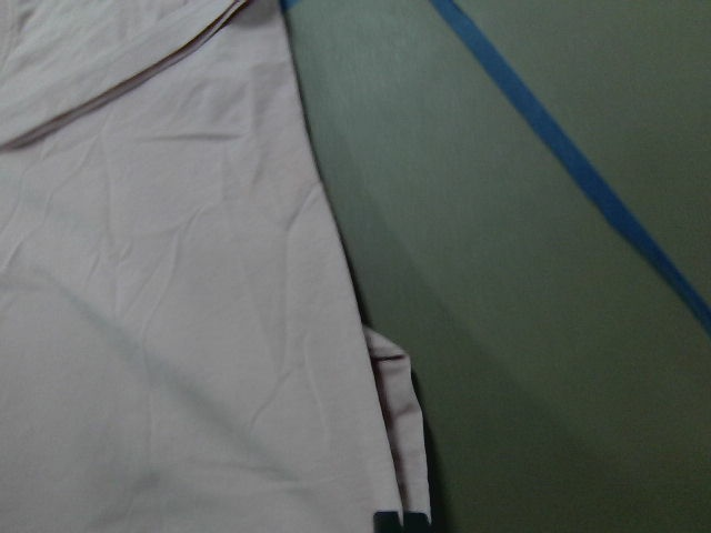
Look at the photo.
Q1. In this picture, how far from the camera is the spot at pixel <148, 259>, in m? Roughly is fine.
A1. Looks like 0.26 meters.

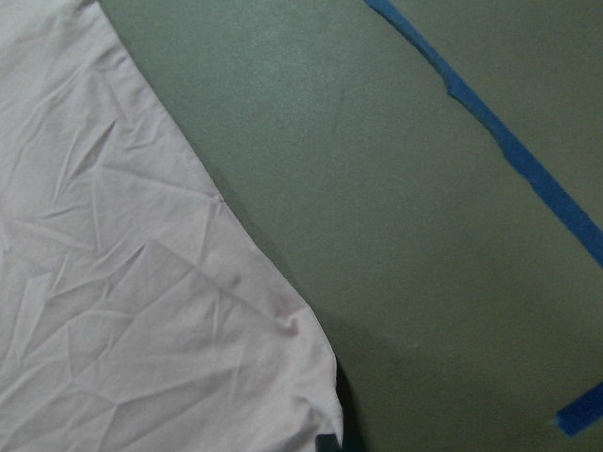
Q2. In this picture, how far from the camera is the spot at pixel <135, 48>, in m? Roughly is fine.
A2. Looks like 0.25 meters.

